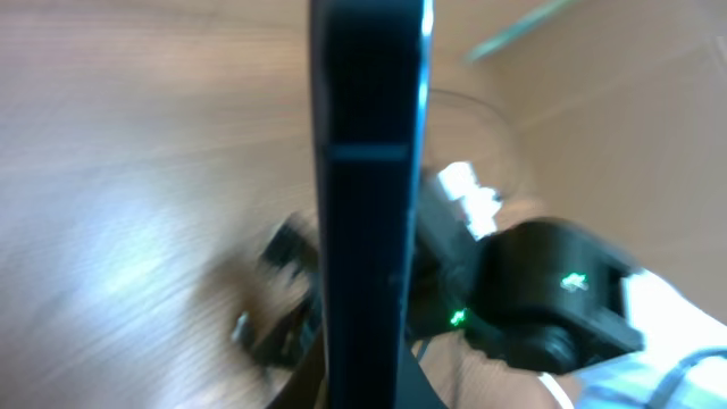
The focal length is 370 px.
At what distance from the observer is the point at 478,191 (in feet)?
2.092

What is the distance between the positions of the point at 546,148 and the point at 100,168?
930 millimetres

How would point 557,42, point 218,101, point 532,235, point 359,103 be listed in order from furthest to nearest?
point 557,42, point 218,101, point 532,235, point 359,103

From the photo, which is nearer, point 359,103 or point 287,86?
point 359,103

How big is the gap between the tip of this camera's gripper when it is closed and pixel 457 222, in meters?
0.156

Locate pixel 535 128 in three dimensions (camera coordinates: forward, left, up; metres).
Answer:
(0.938, -0.436, 0.195)

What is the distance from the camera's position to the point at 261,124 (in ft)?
1.422

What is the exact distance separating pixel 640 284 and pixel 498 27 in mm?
786

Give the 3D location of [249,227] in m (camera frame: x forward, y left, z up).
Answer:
(0.386, 0.120, -0.024)

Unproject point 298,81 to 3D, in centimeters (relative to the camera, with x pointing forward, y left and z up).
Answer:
(49.3, 8.9, 16.6)

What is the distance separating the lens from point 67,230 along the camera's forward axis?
28.4 cm

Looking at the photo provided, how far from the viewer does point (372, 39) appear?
3.9 centimetres

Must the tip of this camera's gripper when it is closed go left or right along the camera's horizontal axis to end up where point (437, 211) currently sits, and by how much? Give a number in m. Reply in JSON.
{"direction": "right", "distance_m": 0.046}

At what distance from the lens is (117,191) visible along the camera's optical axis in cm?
31.4

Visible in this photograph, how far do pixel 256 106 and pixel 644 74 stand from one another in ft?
2.663

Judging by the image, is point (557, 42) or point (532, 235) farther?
point (557, 42)

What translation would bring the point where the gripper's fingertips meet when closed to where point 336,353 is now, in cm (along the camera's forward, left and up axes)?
(-3.8, 0.3, 1.0)

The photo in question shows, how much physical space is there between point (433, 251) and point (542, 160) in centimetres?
84.3

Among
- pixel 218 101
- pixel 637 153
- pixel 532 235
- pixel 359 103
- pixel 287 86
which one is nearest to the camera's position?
pixel 359 103

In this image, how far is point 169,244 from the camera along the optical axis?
33.0cm

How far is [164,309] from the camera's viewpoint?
0.312 metres

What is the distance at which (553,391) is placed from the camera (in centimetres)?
70.2

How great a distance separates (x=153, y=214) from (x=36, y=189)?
82 mm

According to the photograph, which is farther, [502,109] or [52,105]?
[502,109]

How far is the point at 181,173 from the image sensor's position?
0.355m

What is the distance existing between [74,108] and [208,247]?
0.162m

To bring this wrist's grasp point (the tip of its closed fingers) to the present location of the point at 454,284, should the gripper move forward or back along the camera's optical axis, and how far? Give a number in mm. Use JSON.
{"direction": "forward", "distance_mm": 128}
